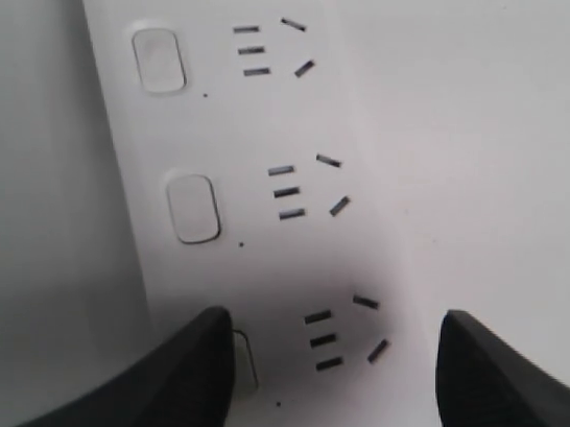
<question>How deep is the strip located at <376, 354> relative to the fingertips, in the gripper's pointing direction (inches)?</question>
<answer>0.8in</answer>
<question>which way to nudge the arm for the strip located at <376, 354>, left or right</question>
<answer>right</answer>
